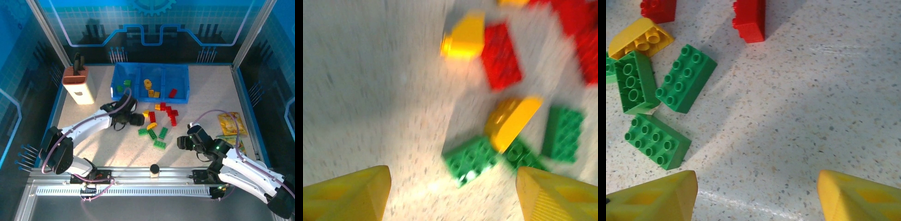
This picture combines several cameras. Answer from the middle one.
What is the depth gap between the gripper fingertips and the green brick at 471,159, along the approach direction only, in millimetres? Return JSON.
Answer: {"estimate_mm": 65}
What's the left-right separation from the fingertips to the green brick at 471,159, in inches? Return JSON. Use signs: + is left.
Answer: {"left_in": -0.7}
